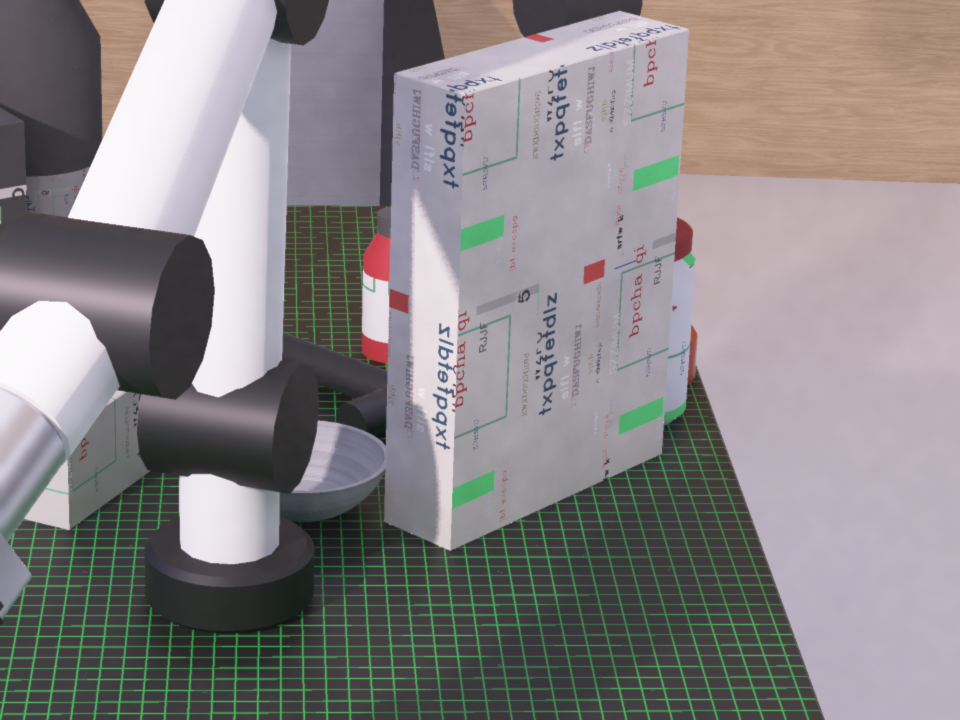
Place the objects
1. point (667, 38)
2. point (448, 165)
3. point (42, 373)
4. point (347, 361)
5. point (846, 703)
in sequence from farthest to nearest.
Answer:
point (846, 703) > point (347, 361) > point (667, 38) > point (448, 165) > point (42, 373)

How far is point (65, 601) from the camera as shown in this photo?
1546 mm

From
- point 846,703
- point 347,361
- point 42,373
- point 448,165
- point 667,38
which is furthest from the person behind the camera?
point 846,703

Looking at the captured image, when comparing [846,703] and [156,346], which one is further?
[846,703]

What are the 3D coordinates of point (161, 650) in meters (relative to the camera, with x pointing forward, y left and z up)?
(1.497, 0.173, -0.158)

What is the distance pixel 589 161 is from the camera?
1.61 meters

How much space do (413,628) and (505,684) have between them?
7.9cm

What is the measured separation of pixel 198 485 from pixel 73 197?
0.32 m

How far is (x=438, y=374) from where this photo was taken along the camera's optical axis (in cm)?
158.6

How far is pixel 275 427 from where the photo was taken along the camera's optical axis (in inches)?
57.95

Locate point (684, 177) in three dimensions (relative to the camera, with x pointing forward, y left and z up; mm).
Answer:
(4384, -325, 290)

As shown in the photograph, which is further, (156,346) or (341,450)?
(341,450)

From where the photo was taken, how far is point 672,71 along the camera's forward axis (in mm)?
1649

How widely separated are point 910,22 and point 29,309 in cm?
328.4

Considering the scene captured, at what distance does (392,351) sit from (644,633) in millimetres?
224

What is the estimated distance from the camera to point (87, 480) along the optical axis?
1.64 m

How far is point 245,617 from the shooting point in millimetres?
1510

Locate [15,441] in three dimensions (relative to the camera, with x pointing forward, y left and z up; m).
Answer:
(1.134, 0.191, -0.033)

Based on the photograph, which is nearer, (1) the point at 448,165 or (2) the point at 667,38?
(1) the point at 448,165

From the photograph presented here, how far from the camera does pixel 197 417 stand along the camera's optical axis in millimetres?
1481

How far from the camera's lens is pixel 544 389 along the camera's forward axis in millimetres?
1643

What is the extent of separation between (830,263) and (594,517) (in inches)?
95.54

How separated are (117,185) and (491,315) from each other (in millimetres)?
398
